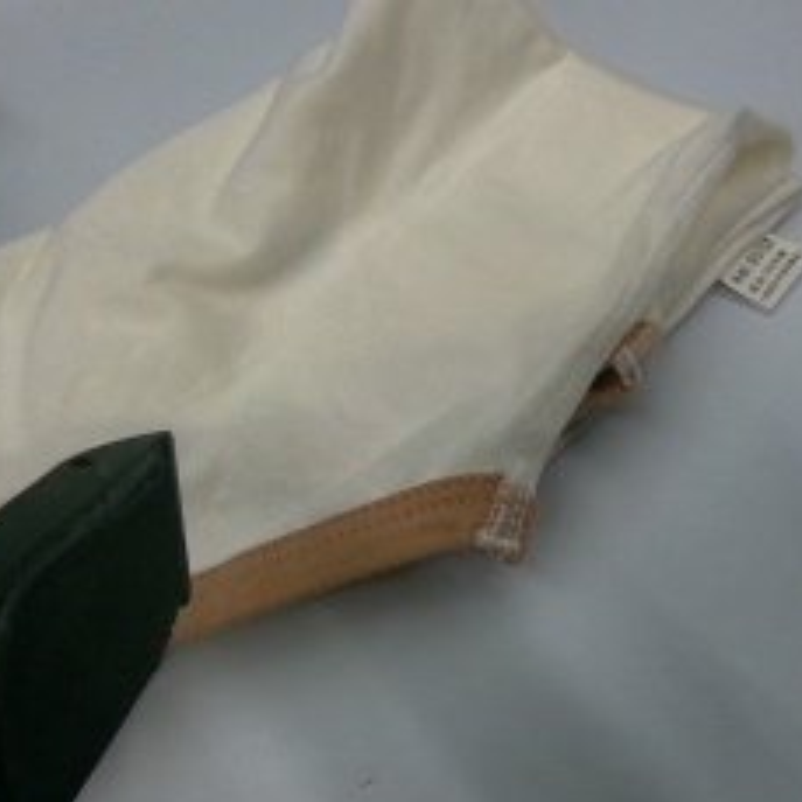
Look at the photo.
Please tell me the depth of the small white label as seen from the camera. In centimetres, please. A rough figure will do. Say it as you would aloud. Seventeen centimetres.
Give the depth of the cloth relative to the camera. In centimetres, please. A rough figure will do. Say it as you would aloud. Eighteen centimetres.
